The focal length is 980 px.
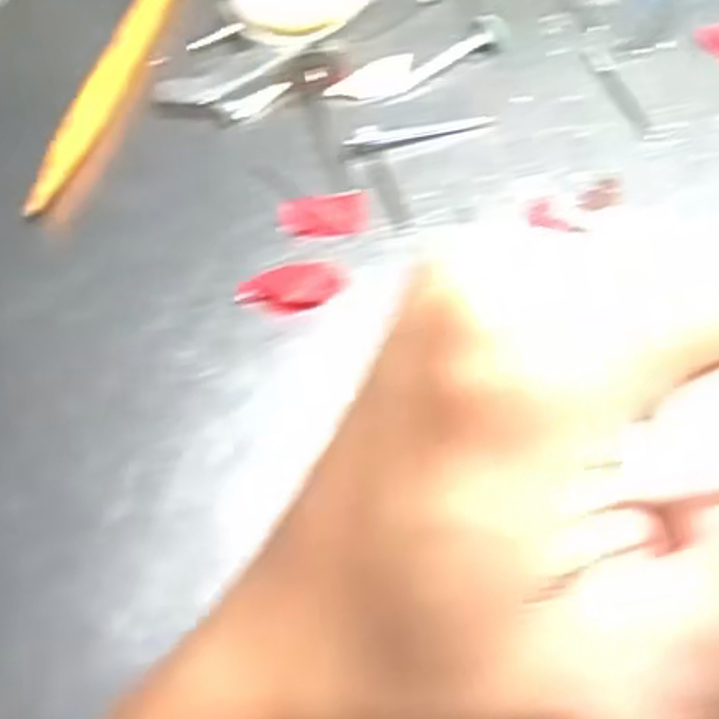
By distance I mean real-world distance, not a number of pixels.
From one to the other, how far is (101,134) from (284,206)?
0.216 feet

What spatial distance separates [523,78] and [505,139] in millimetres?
27

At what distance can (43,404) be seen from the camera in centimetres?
26.4

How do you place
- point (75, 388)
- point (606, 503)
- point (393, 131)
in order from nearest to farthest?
point (606, 503) < point (75, 388) < point (393, 131)

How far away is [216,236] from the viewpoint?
0.942ft

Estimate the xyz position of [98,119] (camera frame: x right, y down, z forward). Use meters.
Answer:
(-0.081, -0.074, 0.307)

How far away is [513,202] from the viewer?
0.280 metres

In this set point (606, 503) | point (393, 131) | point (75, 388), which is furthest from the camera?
point (393, 131)

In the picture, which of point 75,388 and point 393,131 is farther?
point 393,131

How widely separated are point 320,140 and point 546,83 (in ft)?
0.242

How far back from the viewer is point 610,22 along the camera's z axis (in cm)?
31.5

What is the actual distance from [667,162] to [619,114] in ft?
0.076

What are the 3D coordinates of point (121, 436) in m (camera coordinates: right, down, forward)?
(-0.062, 0.020, 0.257)

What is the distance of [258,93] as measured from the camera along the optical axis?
0.305 meters

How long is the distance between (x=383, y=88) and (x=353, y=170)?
0.035m

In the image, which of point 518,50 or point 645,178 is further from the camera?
point 518,50

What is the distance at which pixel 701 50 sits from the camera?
0.307 m

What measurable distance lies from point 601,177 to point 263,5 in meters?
0.126

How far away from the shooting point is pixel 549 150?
0.948 feet

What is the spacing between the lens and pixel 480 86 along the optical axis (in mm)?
306

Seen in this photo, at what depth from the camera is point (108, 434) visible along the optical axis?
258 mm

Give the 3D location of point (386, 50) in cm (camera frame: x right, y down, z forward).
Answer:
(0.9, -9.9, 31.2)
